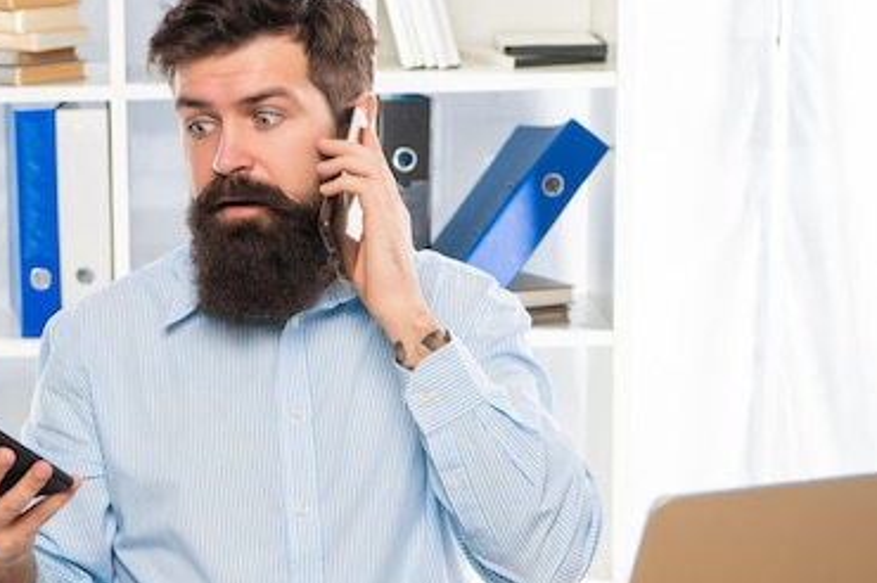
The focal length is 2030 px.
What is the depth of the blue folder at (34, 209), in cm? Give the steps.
Edge pixels: (30, 107), (37, 337)
Actual size ≈ 37.0 cm
Size in pixels = √((37 − 30)² + (337 − 107)²) = 230 px
Depth = focal length × actual size / size in pixels = 2030 × 37.0 / 230 = 326.6 cm
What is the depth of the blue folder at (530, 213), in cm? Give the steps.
Edge pixels: (575, 119), (469, 265)
Actual size ≈ 28.7 cm
Size in pixels = √((575 − 469)² + (265 − 119)²) = 180 px
Depth = focal length × actual size / size in pixels = 2030 × 28.7 / 180 = 323.7 cm
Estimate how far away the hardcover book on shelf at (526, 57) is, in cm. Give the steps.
Edge pixels: (461, 57), (607, 54)
Actual size ≈ 23.5 cm
Size in pixels = √((607 − 461)² + (57 − 54)²) = 146 px
Depth = focal length × actual size / size in pixels = 2030 × 23.5 / 146 = 326.7 cm
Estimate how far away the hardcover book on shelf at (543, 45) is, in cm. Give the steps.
Edge pixels: (493, 47), (607, 45)
Actual size ≈ 18.4 cm
Size in pixels = √((607 − 493)² + (47 − 45)²) = 114 px
Depth = focal length × actual size / size in pixels = 2030 × 18.4 / 114 = 327.6 cm
